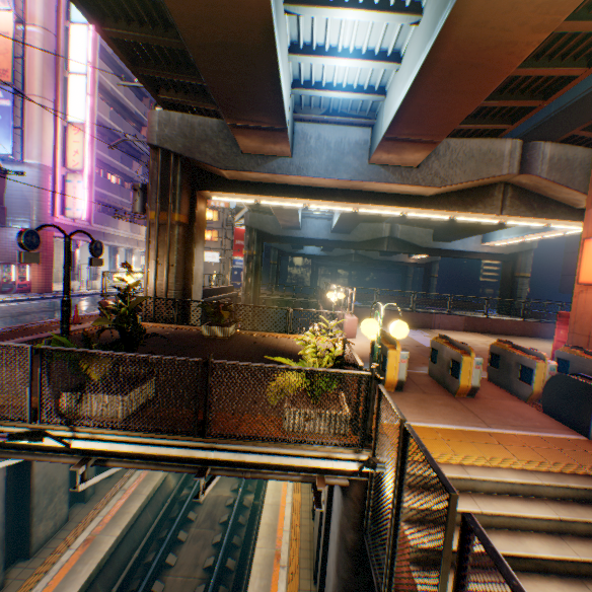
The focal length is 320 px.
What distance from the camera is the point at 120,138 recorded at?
33470 mm

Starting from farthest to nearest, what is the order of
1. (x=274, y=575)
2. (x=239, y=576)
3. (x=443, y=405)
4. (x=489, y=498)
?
(x=239, y=576), (x=274, y=575), (x=443, y=405), (x=489, y=498)

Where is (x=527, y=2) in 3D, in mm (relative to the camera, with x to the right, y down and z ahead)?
(4055, -5119, 5631)

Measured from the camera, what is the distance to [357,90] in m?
11.2

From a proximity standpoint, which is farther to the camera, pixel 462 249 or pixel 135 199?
pixel 462 249

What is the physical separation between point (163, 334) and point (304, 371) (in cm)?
911

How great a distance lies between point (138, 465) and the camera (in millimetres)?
5382

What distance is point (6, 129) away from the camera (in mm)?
22239

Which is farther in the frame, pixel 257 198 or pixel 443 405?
pixel 257 198

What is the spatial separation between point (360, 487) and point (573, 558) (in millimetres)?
2667

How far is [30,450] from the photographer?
5.22 m

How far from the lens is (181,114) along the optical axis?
14031 millimetres

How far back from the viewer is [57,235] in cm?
2494

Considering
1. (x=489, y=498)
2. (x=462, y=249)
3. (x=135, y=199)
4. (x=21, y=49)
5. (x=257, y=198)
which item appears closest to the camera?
(x=489, y=498)

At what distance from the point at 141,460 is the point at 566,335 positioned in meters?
14.3

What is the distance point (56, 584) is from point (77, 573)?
484mm

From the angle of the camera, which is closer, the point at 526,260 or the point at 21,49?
the point at 21,49

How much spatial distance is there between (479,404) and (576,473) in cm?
257

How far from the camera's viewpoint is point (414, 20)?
7.81m

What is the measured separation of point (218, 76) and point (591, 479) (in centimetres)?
1137

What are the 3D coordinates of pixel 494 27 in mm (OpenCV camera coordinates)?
(3842, -5176, 6244)

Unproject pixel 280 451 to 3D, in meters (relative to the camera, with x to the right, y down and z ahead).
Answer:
(-0.23, 2.41, 4.99)

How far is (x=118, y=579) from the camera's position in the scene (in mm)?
10197
